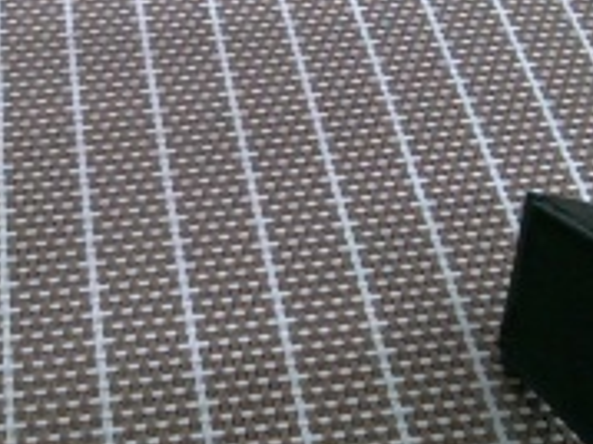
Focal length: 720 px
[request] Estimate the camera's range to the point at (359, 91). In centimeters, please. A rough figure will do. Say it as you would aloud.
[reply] Twelve centimetres.
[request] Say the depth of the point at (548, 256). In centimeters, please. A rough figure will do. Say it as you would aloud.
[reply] Nine centimetres.
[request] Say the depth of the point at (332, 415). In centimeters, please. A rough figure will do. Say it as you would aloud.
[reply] Ten centimetres.
